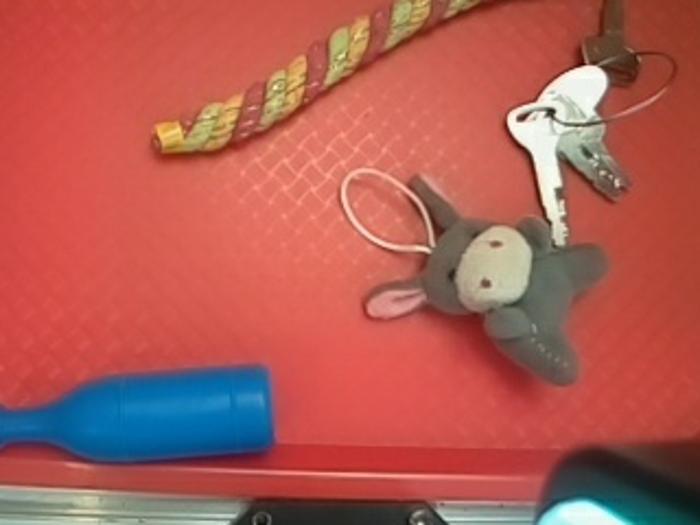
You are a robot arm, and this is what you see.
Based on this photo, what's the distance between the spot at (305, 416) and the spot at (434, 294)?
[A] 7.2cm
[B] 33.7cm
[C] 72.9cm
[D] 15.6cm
[A] 7.2cm
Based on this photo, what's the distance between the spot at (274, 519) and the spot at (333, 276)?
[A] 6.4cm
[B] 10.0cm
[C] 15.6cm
[B] 10.0cm
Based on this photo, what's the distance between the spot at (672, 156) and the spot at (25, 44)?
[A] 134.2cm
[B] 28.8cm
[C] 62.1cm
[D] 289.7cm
[B] 28.8cm
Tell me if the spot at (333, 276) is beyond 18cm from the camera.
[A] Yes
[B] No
[A] Yes
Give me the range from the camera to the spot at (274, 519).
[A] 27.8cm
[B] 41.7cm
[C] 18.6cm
[A] 27.8cm
